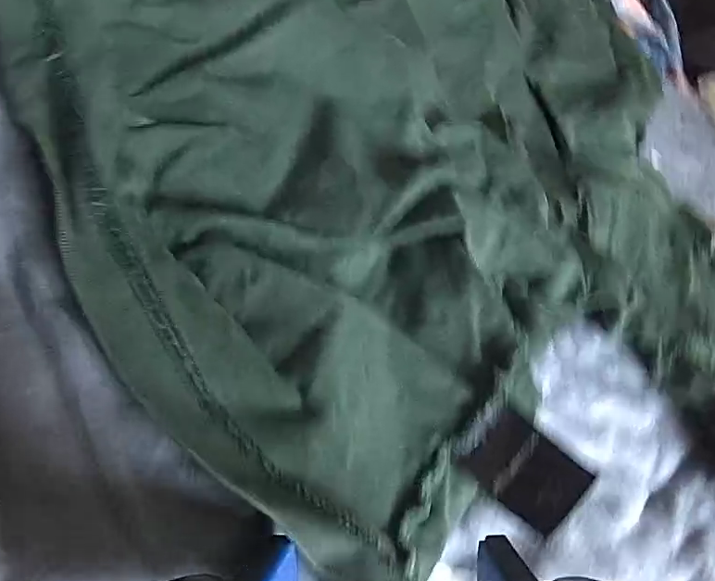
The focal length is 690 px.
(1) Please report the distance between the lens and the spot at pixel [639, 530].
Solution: The depth is 11.4 inches.
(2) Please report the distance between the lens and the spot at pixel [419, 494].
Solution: The depth is 7.5 inches.
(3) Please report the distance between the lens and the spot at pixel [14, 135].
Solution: The depth is 6.7 inches.
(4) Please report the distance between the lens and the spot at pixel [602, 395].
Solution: The depth is 13.3 inches.
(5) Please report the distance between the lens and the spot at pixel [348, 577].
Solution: The depth is 6.4 inches.
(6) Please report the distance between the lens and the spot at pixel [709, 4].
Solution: The depth is 52.7 inches.
